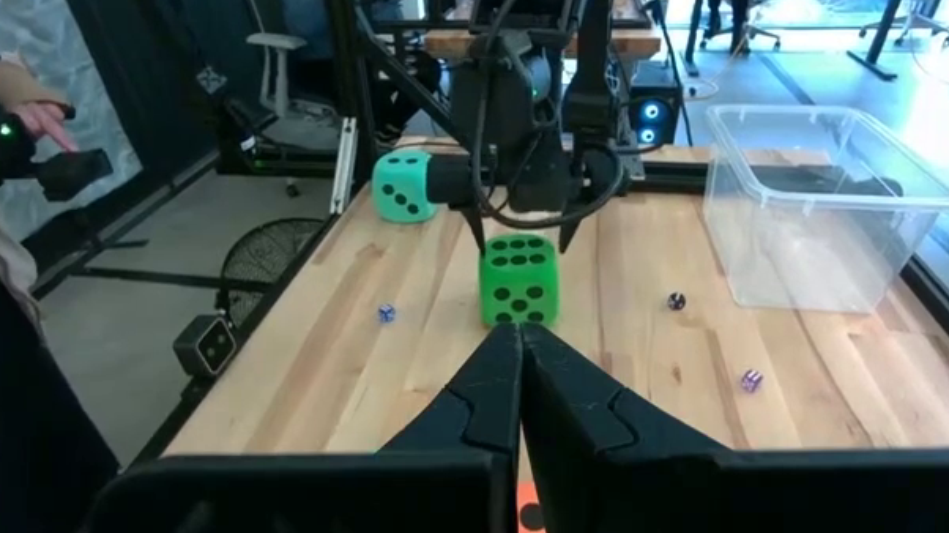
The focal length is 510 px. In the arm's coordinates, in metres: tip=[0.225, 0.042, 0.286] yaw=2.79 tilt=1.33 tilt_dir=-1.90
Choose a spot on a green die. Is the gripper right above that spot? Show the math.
Green die: at (517, 275)
Where the gripper would land: below the image
Error right in the image ≈ 0.008 m
Error up in the image ≈ 0.330 m
Image right, in the arm's axes = (cos(yaw), sin(yaw)) = (cos(2.79), sin(2.79)) = (-0.939, 0.344)
Image up, in the arm's axes = (-sin(yaw), cos(yaw)) = (-0.344, -0.939)
Move = error right × image right + error up × image up = 0.008 × (-0.939, 0.344) + 0.330 × (-0.344, -0.939) = (-0.121, -0.307) m
New position = tip + move = (0.225, 0.042) + (-0.121, -0.307) = (0.104, -0.265) m
Distance to move = √((-0.121)² + (-0.307)²) = 0.330 m
Lined up (within 0.02 m)? 0.330 ≥ 0.02, so no
